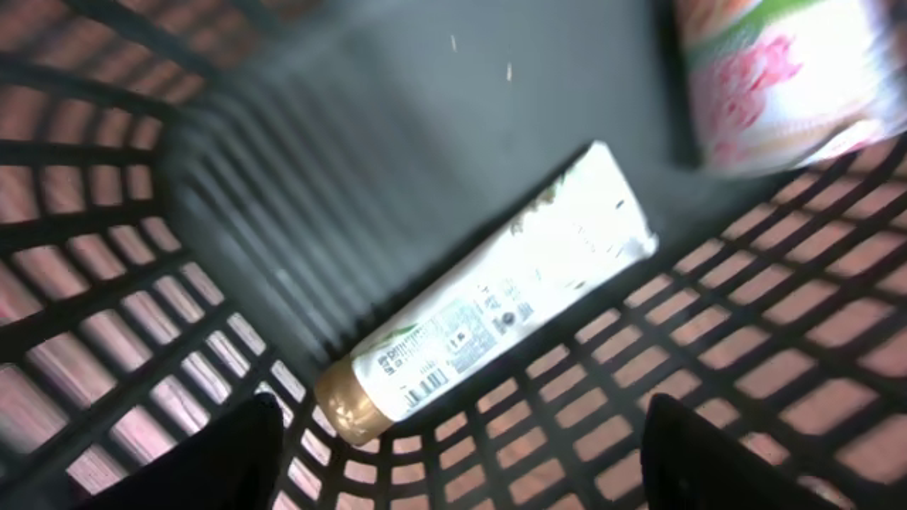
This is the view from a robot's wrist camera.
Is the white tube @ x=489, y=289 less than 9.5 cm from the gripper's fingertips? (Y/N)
N

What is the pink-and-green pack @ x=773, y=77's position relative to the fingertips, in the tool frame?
14.3 cm to the right, 5.5 cm up, 14.8 cm forward

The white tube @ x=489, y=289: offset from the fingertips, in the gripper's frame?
1.9 cm to the right, 5.2 cm down, 14.3 cm forward

